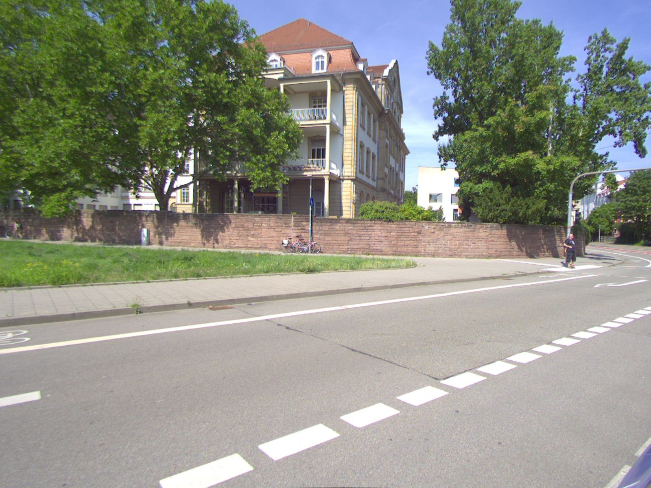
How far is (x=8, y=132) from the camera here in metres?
31.5

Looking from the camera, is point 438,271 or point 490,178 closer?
point 438,271

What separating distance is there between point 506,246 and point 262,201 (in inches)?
926

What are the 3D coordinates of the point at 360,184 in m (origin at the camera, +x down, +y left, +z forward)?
(-5.59, -3.43, 39.29)

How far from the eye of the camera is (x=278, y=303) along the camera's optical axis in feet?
30.0

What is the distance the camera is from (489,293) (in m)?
11.1

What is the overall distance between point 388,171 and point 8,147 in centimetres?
3756

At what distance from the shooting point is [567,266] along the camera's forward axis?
21649mm

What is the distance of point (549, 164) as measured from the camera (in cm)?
2463

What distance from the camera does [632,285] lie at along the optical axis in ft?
43.2

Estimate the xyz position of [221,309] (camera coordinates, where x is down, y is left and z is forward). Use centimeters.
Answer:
(128, 211, 841)

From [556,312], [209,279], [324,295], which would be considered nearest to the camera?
[556,312]

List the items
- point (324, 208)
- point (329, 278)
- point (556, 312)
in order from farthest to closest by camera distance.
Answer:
1. point (324, 208)
2. point (329, 278)
3. point (556, 312)

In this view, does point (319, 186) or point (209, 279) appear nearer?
point (209, 279)

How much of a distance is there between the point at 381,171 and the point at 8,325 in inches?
1722

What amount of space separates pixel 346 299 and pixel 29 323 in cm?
618

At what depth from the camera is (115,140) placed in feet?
87.9

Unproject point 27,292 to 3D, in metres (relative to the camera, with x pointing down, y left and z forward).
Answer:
(0.99, 6.29, 8.86)

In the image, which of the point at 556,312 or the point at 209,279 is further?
the point at 209,279

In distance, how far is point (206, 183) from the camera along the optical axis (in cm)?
4182

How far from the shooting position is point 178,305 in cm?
843

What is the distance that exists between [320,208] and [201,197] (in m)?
12.9

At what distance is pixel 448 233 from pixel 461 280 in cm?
1181
